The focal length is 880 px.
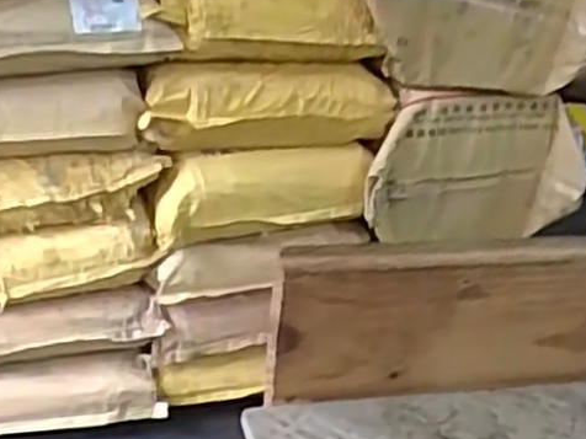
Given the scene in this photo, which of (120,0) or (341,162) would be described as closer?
(120,0)

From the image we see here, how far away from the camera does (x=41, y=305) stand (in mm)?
1424

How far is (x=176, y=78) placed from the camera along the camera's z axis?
136.3 centimetres

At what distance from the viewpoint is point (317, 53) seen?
1.413m

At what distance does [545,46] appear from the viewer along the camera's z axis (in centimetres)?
146.6

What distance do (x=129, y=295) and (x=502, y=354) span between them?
1000mm

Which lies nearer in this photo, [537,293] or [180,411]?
[537,293]

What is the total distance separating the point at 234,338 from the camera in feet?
5.119

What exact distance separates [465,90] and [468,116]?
47 mm

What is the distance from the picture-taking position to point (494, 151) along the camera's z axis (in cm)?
154.1

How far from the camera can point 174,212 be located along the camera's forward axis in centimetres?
143.6

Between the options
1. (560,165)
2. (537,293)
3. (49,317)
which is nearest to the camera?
(537,293)

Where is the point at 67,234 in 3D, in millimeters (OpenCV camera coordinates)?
(-367, 24, 1421)

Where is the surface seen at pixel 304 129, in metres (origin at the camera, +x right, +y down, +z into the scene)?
(0.019, -0.149, 1.463)

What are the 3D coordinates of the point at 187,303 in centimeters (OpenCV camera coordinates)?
(-17.9, 14.2, 149.3)

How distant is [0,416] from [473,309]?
3.708 feet

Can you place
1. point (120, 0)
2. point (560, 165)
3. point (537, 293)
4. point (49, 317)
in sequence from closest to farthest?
point (537, 293), point (120, 0), point (49, 317), point (560, 165)

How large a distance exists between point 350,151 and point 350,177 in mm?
44

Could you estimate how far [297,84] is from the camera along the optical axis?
1.429 meters

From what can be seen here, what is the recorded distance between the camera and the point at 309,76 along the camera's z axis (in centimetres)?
142.9

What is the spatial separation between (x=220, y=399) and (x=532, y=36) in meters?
0.825

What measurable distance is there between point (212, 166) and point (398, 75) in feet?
1.115
